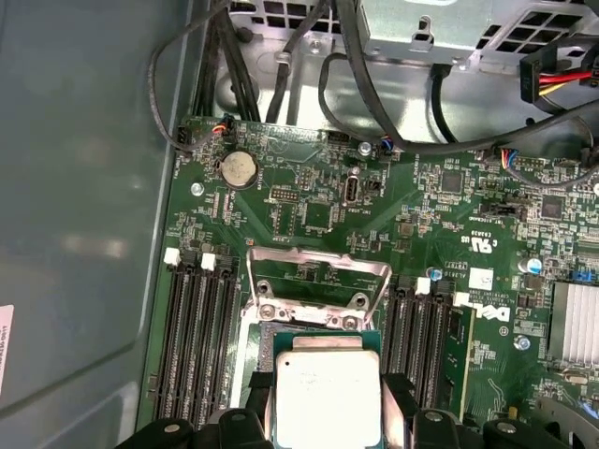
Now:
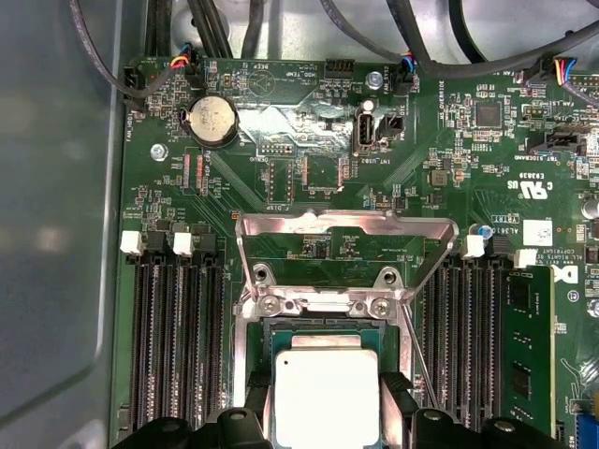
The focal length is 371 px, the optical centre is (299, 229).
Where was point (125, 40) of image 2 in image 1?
[180, 102]
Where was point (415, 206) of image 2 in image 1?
[386, 248]
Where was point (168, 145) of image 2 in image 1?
[204, 184]
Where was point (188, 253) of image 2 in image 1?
[211, 268]
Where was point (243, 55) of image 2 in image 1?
[268, 118]
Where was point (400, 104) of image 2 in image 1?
[383, 168]
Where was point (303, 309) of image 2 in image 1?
[292, 317]
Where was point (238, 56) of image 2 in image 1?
[263, 118]
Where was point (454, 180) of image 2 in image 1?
[418, 231]
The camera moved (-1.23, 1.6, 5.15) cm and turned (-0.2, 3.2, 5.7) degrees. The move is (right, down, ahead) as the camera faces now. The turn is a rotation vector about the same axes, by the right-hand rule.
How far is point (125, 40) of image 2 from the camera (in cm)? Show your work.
Match in image 1: (180, 102)
Lens distortion: small
With the camera's turn undone = (180, 102) rotated by (0.2, -3.2, -5.7) degrees = (144, 112)
Disparity in y = 112 - 40 = 72 px
Pixels from centre = 112 - 229 = -117 px
Depth = (focal length · move down - pixels from centre · move ahead) / disparity = (371 · 1.6 - (-117) · 5.15) / 72 = (593.6 - (-602.55)) / 72 = 1196.15 / 72 = 16.6 cm
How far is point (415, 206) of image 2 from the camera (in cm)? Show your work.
Match in image 1: (386, 248)
Lens distortion: small
With the camera's turn undone = (386, 248) rotated by (0.2, -3.2, -5.7) degrees = (366, 239)
Disparity in x = 366 - 415 = -49 px
Pixels from centre = 366 - 299 = 67 px
Depth = (focal length · move right - pixels from centre · move ahead) / disparity = (371 · (-1.23) - 67 · 5.15) / (-49) = (-456.33 - 345.05) / (-49) = -801.38 / (-49) = 16.4 cm
